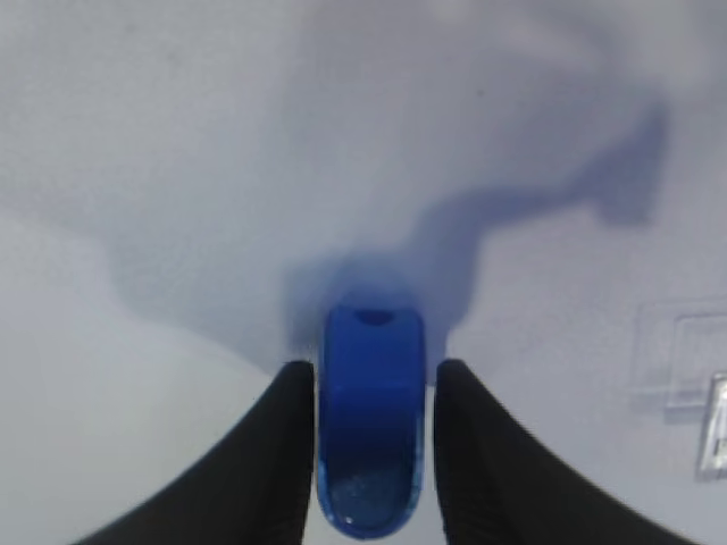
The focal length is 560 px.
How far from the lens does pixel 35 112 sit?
0.354ft

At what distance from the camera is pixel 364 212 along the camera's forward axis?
0.115 m

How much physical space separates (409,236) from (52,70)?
0.246 feet

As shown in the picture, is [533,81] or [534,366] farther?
[534,366]

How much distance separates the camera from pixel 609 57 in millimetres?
103

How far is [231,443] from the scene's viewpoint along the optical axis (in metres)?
0.085

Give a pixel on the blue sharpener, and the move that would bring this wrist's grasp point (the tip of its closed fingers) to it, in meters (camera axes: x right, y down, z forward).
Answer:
(373, 432), offset (-0.001, -0.001, -0.023)

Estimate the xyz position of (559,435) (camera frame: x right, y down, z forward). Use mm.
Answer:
(47, 44, 136)

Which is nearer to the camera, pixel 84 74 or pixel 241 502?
pixel 241 502

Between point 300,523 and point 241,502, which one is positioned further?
point 300,523

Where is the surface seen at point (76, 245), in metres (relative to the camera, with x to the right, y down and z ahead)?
(-0.060, -0.002, 0.118)

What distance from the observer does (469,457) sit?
0.089m

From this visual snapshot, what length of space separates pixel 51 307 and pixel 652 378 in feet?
0.448

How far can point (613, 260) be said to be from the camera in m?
0.119

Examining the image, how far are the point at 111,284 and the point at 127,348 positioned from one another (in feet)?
0.053

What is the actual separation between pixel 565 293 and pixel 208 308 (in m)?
0.078

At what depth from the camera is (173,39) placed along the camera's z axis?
10.3 cm

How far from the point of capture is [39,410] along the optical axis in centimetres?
13.5
